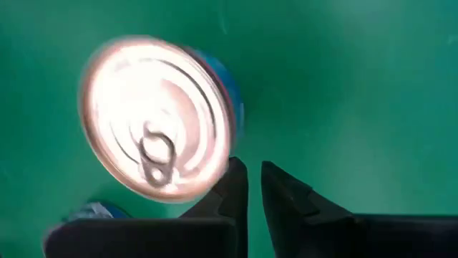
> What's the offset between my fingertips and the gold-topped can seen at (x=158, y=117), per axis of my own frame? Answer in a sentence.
To touch the gold-topped can seen at (x=158, y=117), the robot must shift its gripper 1.9 inches to the left, 0.8 inches up and 0.6 inches forward.
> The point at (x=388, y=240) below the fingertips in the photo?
Yes.
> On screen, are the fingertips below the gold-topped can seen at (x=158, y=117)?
Yes.
